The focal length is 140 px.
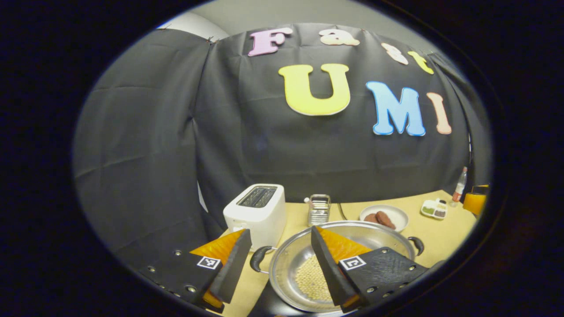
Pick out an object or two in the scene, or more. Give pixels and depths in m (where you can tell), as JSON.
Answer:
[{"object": "wire utensil rack", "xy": [319, 209]}, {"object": "steel pot", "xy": [288, 259]}, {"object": "black induction cooktop", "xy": [268, 304]}, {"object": "white toaster", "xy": [257, 213], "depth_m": 0.291}]

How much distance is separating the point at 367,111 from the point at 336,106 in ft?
0.54

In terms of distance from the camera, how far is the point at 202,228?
2.131ft

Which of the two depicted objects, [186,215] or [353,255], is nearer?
[353,255]

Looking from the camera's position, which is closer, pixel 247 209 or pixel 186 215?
pixel 247 209

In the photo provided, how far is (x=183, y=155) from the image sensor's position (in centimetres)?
62.6

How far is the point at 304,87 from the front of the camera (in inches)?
23.43

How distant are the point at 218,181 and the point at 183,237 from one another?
17.42 inches

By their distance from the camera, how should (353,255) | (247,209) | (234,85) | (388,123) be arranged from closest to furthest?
(353,255)
(247,209)
(388,123)
(234,85)

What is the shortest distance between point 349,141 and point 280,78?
19.71 inches

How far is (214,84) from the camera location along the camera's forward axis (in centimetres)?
66.7

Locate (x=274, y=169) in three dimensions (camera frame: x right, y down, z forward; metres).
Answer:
(-0.035, 0.045, 0.683)

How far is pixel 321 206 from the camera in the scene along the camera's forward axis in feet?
1.55

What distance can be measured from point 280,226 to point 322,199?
8.21 inches

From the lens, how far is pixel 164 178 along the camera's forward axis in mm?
509

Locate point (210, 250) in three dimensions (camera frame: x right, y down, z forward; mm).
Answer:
(-61, 85, 85)

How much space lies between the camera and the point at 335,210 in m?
0.57

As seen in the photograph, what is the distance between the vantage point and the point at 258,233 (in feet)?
0.92
